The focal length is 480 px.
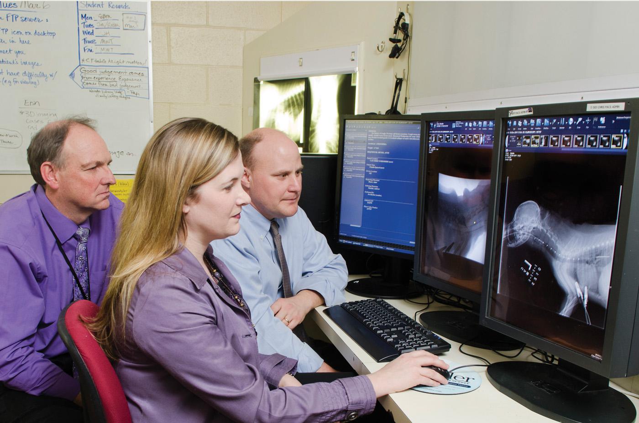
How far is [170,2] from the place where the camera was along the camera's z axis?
9.27ft

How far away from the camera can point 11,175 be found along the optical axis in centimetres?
264

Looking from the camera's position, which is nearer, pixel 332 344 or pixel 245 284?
pixel 245 284

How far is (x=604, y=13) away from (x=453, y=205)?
61cm

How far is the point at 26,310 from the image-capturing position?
1.42 m

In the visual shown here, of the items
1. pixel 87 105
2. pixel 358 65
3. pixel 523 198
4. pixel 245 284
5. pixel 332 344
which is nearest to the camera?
pixel 523 198

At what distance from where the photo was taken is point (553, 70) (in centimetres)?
135

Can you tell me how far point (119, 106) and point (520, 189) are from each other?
7.83 ft

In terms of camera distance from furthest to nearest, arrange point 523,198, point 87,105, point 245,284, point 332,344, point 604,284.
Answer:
point 87,105, point 332,344, point 245,284, point 523,198, point 604,284

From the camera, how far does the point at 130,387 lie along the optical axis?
956 mm

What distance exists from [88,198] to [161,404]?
94cm

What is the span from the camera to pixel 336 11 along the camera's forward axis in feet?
7.77

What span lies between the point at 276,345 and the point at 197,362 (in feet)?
1.73

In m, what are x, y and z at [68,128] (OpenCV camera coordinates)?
(-0.89, -0.29, 1.69)

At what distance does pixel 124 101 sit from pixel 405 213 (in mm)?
1915

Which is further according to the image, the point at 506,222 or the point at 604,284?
the point at 506,222

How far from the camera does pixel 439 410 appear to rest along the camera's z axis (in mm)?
918

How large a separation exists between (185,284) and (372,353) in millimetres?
500

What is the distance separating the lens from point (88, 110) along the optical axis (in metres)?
2.68

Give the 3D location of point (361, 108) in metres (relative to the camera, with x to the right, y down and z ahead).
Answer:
(0.20, -0.50, 2.30)

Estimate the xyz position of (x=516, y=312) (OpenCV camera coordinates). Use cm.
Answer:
(43, 22, 104)

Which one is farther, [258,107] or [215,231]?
[258,107]

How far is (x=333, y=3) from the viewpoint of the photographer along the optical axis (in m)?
2.38
